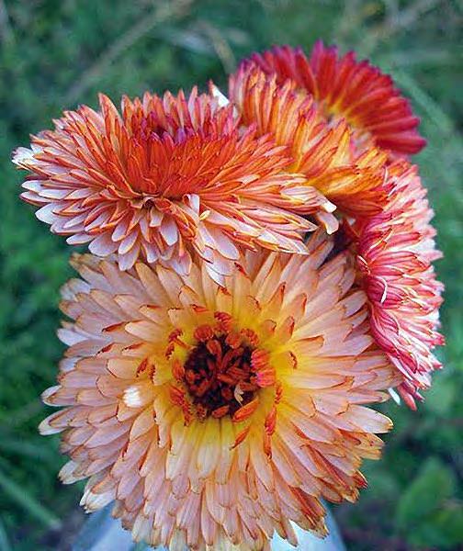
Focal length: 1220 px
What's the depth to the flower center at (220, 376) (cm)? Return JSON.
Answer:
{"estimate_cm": 24.0}
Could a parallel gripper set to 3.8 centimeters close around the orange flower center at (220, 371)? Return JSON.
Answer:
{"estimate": true}
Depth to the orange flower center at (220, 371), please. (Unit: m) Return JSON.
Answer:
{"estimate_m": 0.241}
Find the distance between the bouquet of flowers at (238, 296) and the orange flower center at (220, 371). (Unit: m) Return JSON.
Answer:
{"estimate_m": 0.019}
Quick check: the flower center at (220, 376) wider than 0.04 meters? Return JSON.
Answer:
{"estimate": false}
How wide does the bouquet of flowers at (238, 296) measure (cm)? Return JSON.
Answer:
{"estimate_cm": 8.0}
